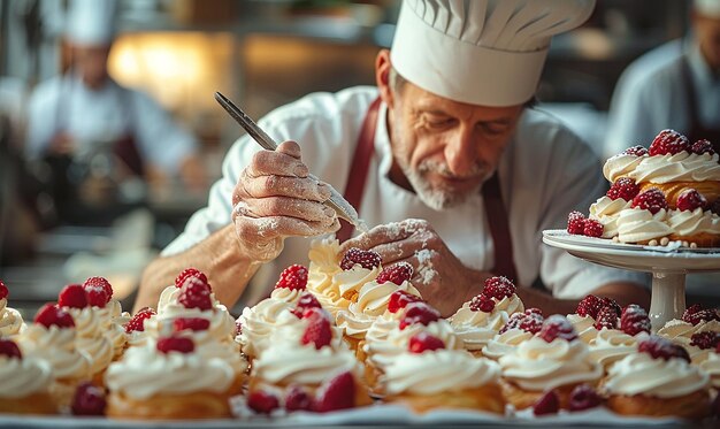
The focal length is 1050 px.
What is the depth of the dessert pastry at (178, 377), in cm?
182.8
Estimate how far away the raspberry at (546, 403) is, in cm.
191.2
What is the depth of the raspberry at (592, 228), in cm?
242.7
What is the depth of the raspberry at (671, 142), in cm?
249.3
